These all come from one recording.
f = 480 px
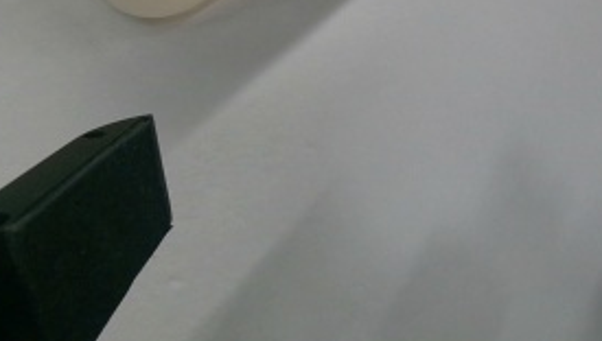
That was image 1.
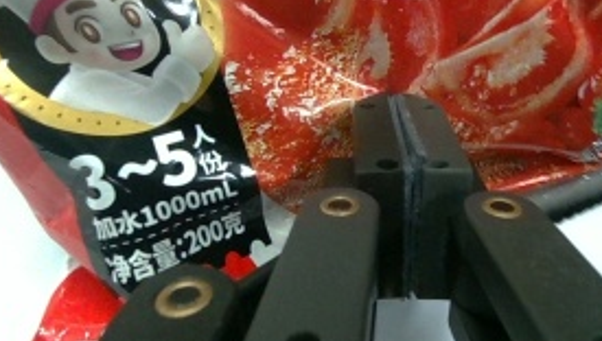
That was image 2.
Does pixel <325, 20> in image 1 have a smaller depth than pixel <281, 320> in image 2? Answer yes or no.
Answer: No
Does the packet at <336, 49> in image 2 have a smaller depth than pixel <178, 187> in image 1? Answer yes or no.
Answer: Yes
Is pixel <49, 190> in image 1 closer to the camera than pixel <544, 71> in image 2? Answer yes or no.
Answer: Yes
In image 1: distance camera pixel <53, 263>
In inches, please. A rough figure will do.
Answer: 3 in
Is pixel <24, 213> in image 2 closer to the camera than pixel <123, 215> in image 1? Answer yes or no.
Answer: No
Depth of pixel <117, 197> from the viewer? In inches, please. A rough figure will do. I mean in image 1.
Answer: 3 in
